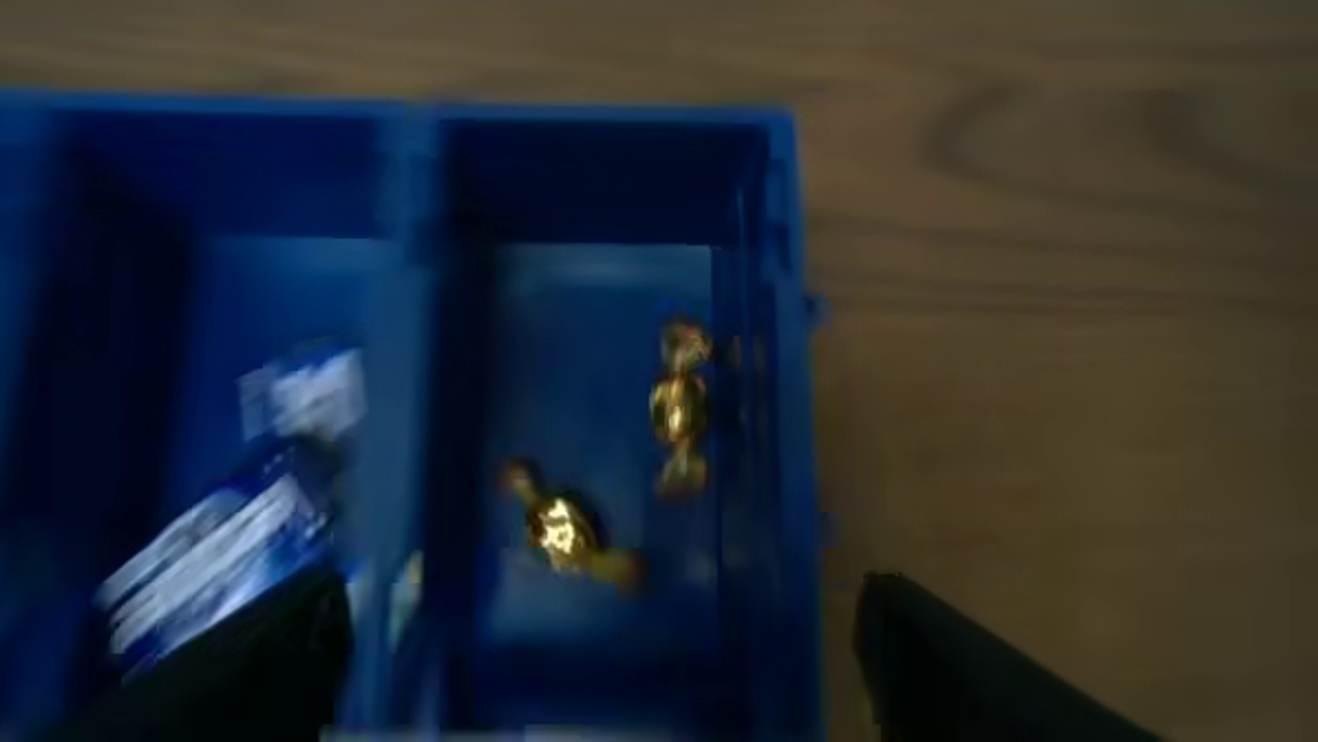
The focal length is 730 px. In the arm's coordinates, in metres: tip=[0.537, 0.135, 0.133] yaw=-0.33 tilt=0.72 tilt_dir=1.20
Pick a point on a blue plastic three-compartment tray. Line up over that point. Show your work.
Blue plastic three-compartment tray: pixel (157, 237)
Going straight down, the gripper lands at: (598, 542)
Gap right in the picture ≈ -0.143 m
Gap up in the picture ≈ 0.090 m
Picture right, in the arm's axes = (cos(yaw), sin(yaw)) = (cos(-0.33), sin(-0.33)) = (0.946, -0.324)
Picture up, in the arm's axes = (-sin(yaw), cos(yaw)) = (0.324, 0.946)
Move = gap right × picture right + gap up × picture up = -0.143 × (0.946, -0.324) + 0.090 × (0.324, 0.946) = (-0.106, 0.131) m
Goal = tip + move = (0.537, 0.135) + (-0.106, 0.131) = (0.431, 0.266) m
Length of the move = √((-0.106)² + 0.131²) = 0.169 m
Already lined up (within 0.02 m)? 0.169 ≥ 0.02, so no
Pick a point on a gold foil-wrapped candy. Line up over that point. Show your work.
Gold foil-wrapped candy: pixel (559, 524)
Going straight down, the gripper lands at: (598, 542)
Gap right in the picture ≈ -0.012 m
Gap up in the picture ≈ 0.005 m
Picture right, in the arm's axes = (cos(yaw), sin(yaw)) = (cos(-0.33), sin(-0.33)) = (0.946, -0.324)
Picture up, in the arm's axes = (-sin(yaw), cos(yaw)) = (0.324, 0.946)
Move = gap right × picture right + gap up × picture up = -0.012 × (0.946, -0.324) + 0.005 × (0.324, 0.946) = (-0.010, 0.009) m
Goal = tip + move = (0.537, 0.135) + (-0.010, 0.009) = (0.527, 0.144) m
Length of the move = √((-0.010)² + 0.009²) = 0.013 m
Already lined up (within 0.02 m)? 0.013 < 0.02, so yes
